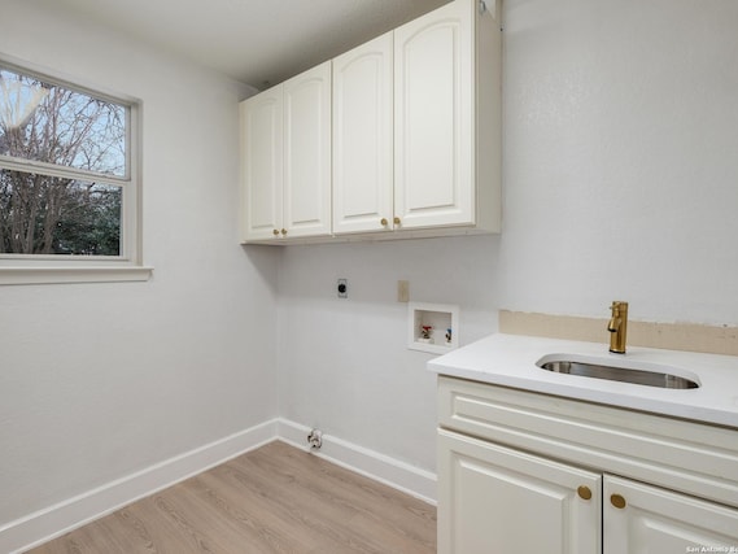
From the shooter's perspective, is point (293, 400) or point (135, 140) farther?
point (293, 400)

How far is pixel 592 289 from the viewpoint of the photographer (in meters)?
1.54

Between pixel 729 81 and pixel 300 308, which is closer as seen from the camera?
pixel 729 81

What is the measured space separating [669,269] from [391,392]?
4.72ft

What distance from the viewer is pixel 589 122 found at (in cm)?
153

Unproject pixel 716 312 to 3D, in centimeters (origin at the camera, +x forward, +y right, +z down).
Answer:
(130, 124, 12)

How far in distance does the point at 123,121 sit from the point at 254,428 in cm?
204

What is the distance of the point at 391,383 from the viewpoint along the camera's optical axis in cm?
215

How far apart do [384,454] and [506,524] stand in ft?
3.74

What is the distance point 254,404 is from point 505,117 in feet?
7.72

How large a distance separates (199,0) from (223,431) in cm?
238

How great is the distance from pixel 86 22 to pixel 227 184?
99cm

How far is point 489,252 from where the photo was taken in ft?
5.90

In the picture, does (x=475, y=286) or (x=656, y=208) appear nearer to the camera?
(x=656, y=208)

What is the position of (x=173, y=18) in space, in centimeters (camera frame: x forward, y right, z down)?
(189, -96, -127)

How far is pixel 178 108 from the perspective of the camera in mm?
2230

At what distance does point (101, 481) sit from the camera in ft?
6.44

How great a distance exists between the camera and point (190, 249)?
7.54 ft

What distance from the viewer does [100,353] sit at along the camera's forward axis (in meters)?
1.96

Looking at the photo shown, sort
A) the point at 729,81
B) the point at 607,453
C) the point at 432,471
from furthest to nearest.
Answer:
the point at 432,471 > the point at 729,81 > the point at 607,453

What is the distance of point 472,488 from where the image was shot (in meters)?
1.19

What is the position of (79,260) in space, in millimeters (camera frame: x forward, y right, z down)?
(1955, -1451, -85)

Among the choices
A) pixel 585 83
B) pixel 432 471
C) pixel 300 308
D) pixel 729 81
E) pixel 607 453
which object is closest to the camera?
pixel 607 453
